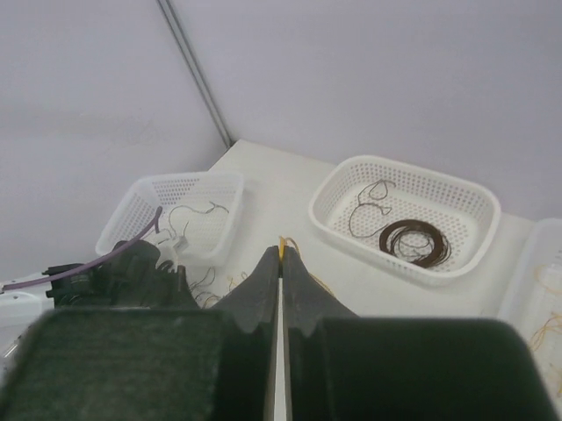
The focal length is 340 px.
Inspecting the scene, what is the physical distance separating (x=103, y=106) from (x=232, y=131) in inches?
16.33

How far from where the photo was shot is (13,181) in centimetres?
73.1

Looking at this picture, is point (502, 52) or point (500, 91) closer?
point (502, 52)

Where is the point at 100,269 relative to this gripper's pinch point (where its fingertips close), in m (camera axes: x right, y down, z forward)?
(-0.283, 0.068, 0.382)

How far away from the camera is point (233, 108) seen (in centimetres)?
103.9

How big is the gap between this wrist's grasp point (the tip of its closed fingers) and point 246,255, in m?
0.693

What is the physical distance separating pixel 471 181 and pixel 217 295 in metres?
0.600

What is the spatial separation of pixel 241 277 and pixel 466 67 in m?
0.605

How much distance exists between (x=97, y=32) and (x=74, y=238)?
0.498m

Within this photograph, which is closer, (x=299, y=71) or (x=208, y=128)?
(x=299, y=71)

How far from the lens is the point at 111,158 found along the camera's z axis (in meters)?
0.887

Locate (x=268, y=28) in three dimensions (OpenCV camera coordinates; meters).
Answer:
(-0.030, -0.405, 0.737)

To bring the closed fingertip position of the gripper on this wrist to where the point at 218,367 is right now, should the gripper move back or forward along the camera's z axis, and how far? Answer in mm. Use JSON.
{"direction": "back", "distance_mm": 117}

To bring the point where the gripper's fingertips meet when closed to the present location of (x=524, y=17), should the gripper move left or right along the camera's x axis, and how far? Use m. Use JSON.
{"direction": "right", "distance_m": 0.338}

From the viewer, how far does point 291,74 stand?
79.9 centimetres

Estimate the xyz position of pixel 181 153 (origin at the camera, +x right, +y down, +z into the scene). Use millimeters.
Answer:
(-311, -189, 1057)

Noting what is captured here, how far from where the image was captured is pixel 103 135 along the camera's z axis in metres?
0.850

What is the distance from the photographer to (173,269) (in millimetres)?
642

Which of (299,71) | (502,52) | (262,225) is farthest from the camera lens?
(262,225)

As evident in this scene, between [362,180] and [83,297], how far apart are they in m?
0.640

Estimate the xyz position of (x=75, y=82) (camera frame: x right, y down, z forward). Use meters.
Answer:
(-0.466, -0.300, 0.762)

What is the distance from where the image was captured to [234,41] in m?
0.826

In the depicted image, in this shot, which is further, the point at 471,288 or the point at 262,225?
the point at 262,225

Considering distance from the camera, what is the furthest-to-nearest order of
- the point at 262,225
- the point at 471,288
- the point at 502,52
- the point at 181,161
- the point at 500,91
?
the point at 181,161
the point at 262,225
the point at 471,288
the point at 500,91
the point at 502,52

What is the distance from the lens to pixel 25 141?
28.51 inches

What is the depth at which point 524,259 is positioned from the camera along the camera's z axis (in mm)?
560

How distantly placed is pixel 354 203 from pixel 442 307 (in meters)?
0.313
